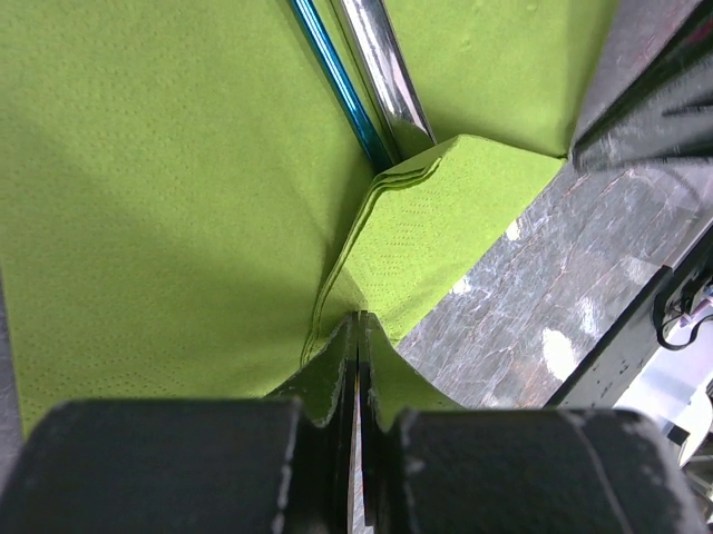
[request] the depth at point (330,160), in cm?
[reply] Somewhere near 12.2cm.
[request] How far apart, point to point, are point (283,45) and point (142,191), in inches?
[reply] It comes to 1.8in.
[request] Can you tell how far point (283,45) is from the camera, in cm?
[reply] About 10.2cm.
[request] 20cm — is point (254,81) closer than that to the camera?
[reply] Yep.
